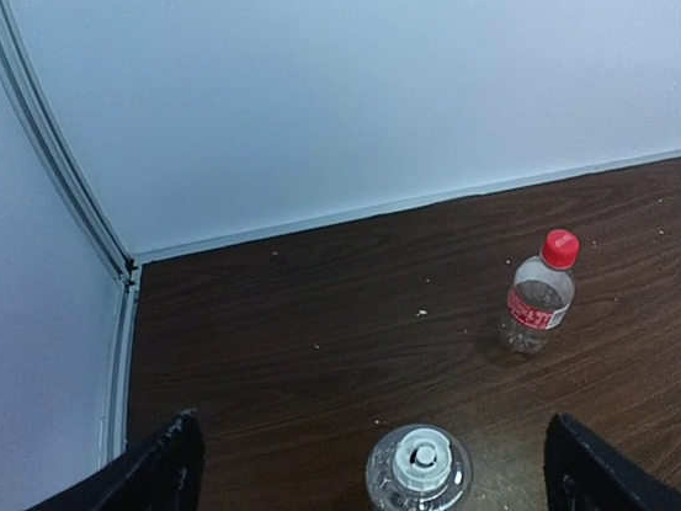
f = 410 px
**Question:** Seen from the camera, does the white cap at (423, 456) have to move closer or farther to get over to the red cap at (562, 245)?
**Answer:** farther

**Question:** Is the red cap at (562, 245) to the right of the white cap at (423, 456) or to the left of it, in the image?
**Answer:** right

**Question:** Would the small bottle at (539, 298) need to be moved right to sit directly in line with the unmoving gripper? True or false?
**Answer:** false

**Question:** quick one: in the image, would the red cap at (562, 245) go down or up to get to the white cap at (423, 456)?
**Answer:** down

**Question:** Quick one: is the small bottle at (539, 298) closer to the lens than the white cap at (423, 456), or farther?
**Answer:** farther

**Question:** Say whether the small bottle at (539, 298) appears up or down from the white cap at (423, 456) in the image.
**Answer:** up

